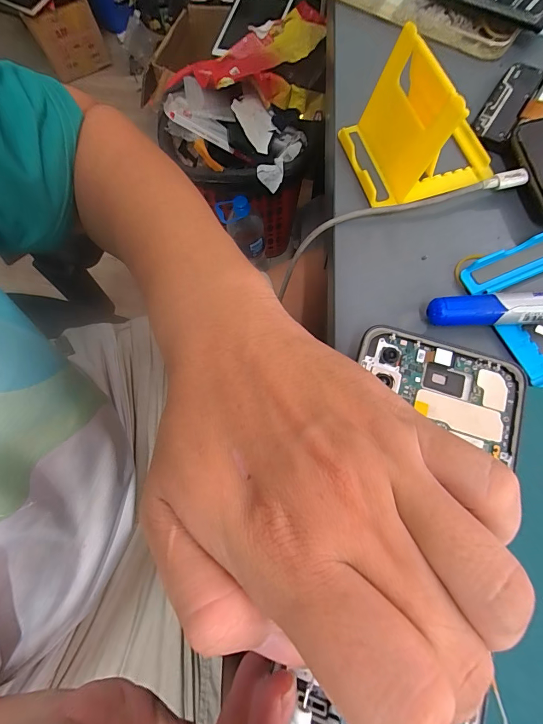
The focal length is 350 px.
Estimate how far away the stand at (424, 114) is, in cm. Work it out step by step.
Opposite edges: (406, 23), (479, 181)
True size ≈ 10.0 cm
Apparent size = √((479 − 406)² + (181 − 23)²) = 174 px
Depth = focal length × true size / apparent size = 350 × 10.0 / 174 = 20.1 cm
